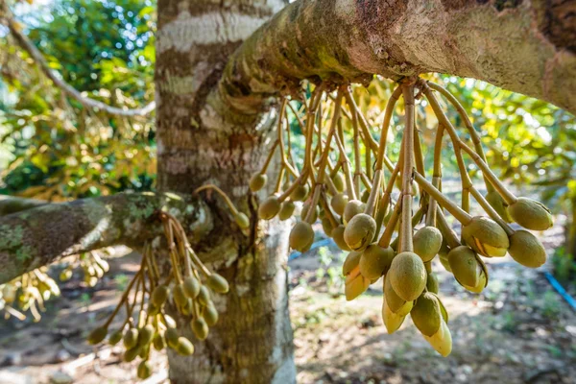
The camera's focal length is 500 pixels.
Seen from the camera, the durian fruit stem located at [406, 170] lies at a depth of 0.315 m.
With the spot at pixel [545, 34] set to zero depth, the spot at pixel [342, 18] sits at 0.122 m.
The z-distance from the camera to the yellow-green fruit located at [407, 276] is 0.281 m.
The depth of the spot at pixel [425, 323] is 0.298 m.
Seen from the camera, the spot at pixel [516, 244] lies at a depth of 0.311 m.
